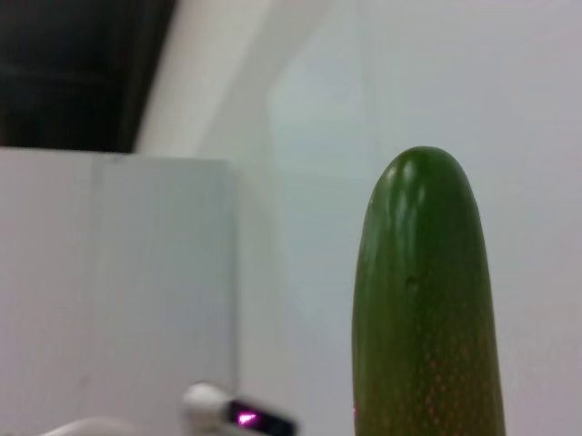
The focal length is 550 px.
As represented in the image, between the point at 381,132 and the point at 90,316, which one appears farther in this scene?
the point at 90,316

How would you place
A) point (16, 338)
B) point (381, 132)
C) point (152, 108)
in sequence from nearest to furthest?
point (381, 132), point (16, 338), point (152, 108)

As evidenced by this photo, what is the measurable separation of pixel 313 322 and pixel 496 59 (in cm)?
55.2

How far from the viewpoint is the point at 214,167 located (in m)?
1.437

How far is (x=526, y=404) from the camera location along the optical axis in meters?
0.531

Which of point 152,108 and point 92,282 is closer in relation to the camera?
point 92,282

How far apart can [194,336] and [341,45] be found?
2.593 ft

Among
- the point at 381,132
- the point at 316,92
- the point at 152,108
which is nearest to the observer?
the point at 381,132

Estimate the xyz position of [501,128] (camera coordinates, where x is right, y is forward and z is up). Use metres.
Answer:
(0.212, 0.575, 0.095)

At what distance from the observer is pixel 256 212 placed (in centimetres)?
128.0

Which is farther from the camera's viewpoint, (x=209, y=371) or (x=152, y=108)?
(x=152, y=108)

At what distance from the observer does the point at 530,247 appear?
535 millimetres

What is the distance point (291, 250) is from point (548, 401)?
0.629 meters

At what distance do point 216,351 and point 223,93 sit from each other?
728 mm

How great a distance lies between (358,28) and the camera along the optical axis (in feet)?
2.830

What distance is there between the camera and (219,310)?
4.513 ft

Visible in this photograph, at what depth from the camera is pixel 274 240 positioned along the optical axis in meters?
1.168

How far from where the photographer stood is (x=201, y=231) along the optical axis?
139.7 cm

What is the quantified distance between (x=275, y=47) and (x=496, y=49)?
0.702 meters

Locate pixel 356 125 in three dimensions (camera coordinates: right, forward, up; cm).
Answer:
(9.3, 85.5, 14.7)

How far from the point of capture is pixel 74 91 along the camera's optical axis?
11.367 feet

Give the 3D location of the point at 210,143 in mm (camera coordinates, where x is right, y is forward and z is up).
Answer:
(-266, 1689, 233)

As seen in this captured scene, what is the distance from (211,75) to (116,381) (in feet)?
3.083
